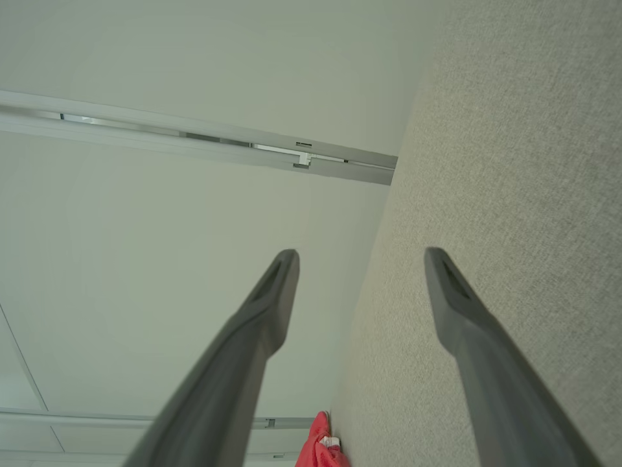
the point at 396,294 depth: 12.9 in
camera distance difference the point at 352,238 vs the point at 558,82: 24.2 in
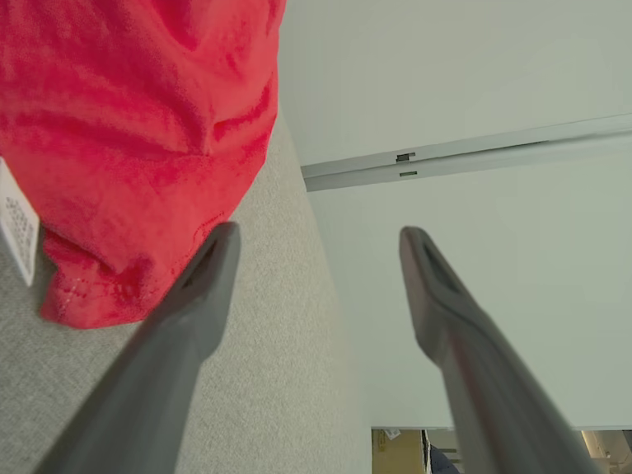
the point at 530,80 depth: 24.2 in
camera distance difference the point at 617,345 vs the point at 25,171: 33.0 in
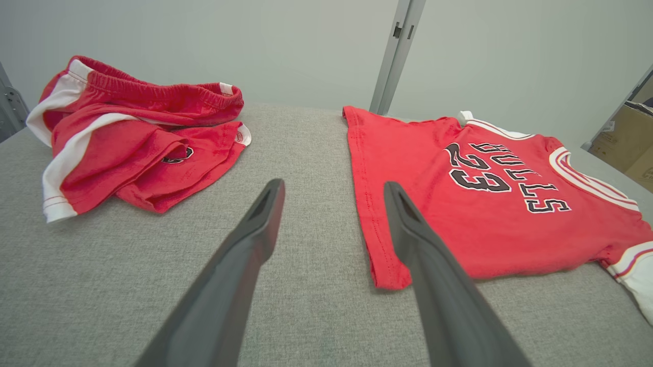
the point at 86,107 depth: 8.5 in
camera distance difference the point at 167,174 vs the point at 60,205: 2.3 in
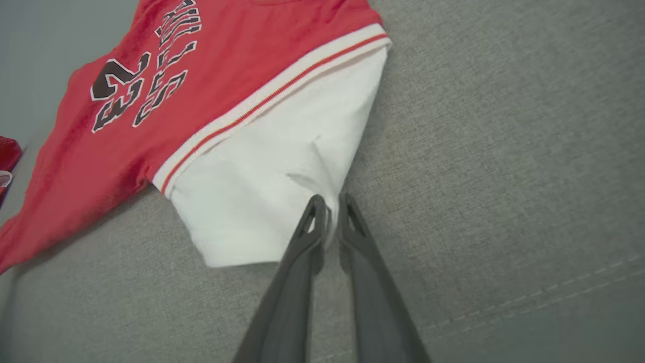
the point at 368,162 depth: 4.9 in
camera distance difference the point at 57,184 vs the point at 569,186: 5.3 in
